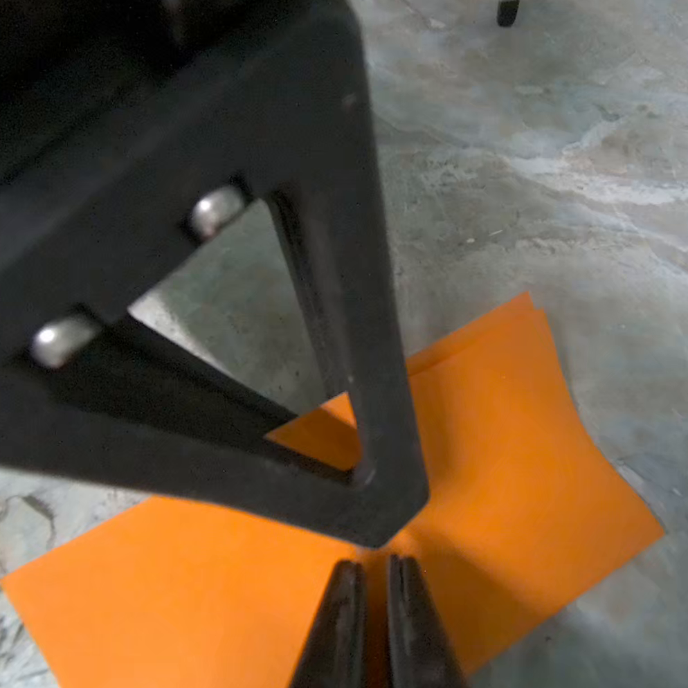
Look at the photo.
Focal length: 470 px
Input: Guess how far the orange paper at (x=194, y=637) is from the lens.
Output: ~91 mm
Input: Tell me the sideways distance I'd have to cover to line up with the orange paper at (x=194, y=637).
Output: 34 mm left
